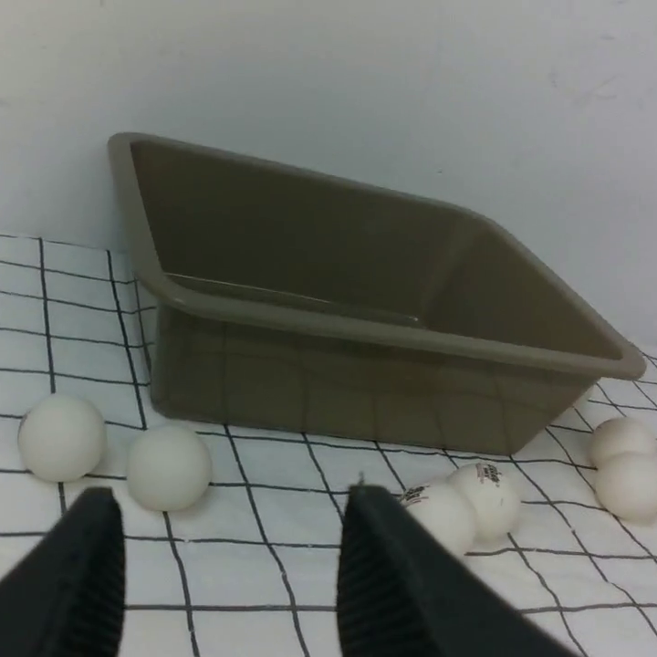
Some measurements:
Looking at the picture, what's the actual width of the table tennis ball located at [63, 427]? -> around 0.038 m
